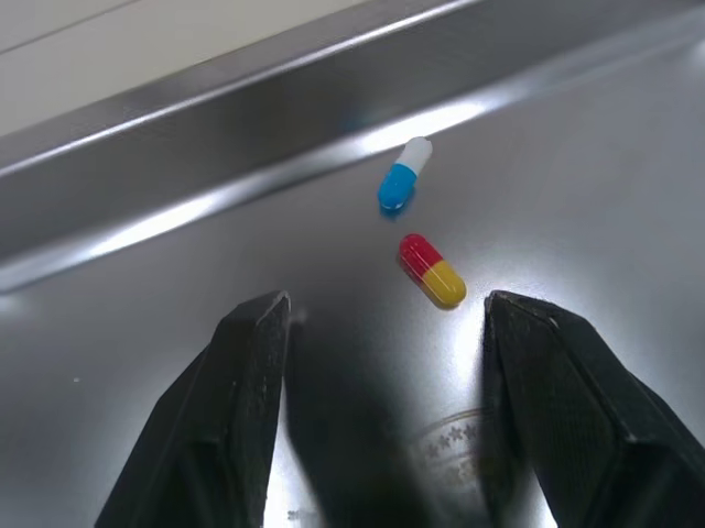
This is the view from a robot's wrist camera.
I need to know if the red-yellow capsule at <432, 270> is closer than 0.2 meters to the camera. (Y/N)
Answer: Y
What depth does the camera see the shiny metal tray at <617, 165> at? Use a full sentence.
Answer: The shiny metal tray at <617, 165> appears at a camera distance of 0.115 meters.
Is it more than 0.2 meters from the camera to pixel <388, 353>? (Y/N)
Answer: N
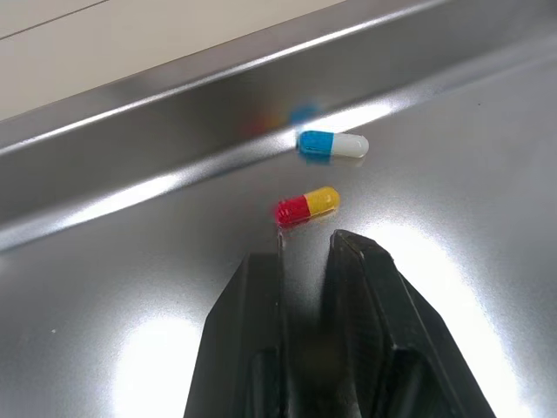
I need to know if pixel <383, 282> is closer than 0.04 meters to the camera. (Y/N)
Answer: N
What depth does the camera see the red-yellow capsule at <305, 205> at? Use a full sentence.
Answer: The red-yellow capsule at <305, 205> appears at a camera distance of 0.106 meters.
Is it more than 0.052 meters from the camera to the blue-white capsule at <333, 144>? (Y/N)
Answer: Y
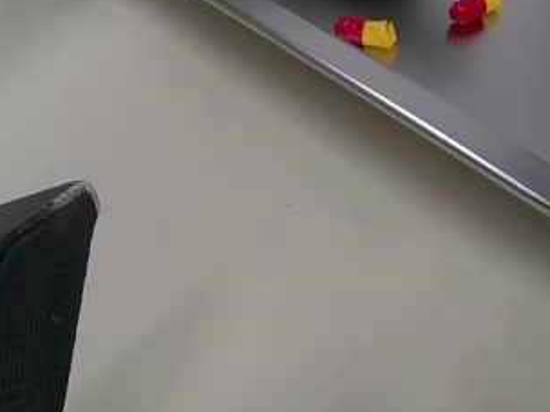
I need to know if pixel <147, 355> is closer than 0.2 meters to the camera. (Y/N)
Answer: Y
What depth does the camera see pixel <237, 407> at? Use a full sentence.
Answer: Pixel <237, 407> appears at a camera distance of 0.150 meters.
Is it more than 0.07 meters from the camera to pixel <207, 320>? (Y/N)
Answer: Y
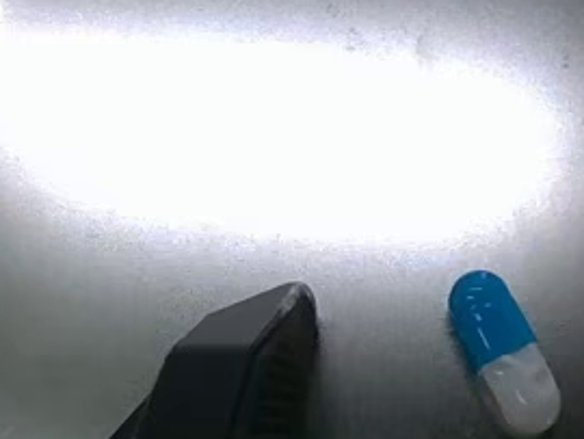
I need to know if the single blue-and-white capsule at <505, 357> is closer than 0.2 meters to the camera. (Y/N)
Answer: Y
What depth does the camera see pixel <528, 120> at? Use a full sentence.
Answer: Pixel <528, 120> appears at a camera distance of 0.112 meters.
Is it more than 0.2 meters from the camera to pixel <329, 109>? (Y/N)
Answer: N
